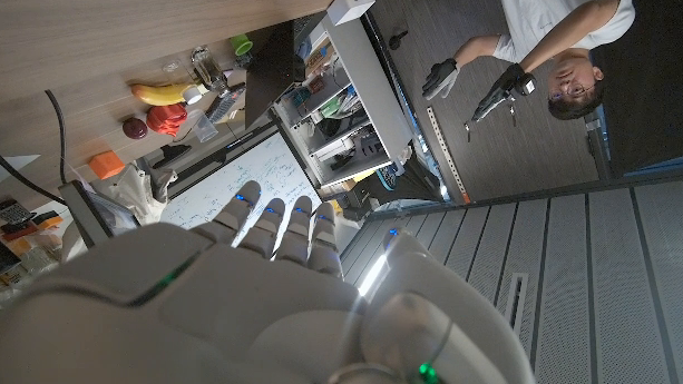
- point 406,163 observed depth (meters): 2.20
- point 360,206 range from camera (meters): 2.51
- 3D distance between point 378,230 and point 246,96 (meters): 2.13
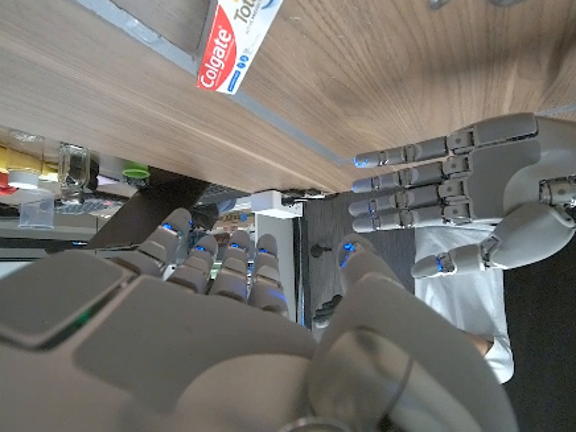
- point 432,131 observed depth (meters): 0.43
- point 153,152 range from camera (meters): 0.45
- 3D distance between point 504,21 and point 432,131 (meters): 0.20
